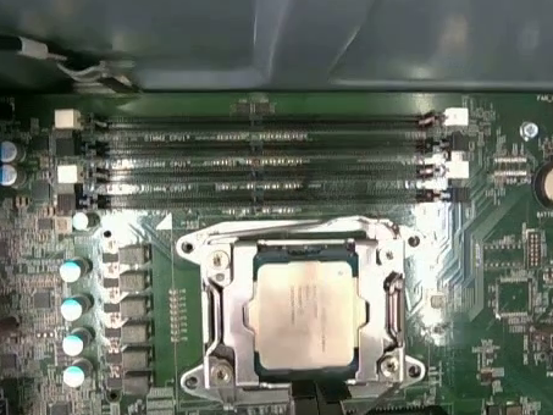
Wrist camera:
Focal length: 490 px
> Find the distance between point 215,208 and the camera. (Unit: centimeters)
19.8 cm.
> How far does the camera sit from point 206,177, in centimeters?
19.7 cm.
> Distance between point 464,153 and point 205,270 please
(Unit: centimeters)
11.3 cm.
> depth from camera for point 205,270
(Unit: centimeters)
19.4 cm.
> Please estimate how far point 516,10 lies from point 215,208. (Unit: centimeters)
12.5 cm.
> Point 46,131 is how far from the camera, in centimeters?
19.4 cm.
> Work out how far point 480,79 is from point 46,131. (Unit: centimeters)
17.5 cm.
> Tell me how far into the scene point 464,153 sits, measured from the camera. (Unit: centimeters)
19.0 cm.
